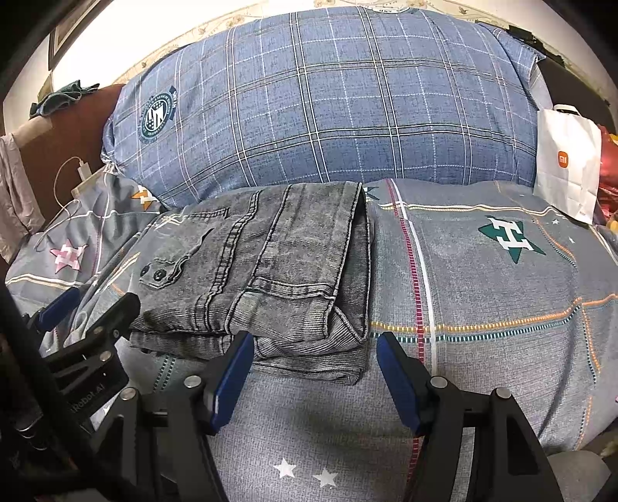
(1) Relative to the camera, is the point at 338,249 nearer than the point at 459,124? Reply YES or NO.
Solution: YES
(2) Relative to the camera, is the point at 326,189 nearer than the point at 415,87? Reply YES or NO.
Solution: YES
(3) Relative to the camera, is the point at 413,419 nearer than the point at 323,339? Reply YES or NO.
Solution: YES
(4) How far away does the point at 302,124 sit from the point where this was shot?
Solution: Around 40.6 centimeters.
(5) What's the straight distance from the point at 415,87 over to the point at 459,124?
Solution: Looks like 11.5 centimeters.
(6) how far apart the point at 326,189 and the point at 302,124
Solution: The distance is about 28.5 centimeters.
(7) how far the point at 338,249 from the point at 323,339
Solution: It comes to 7.7 centimeters.
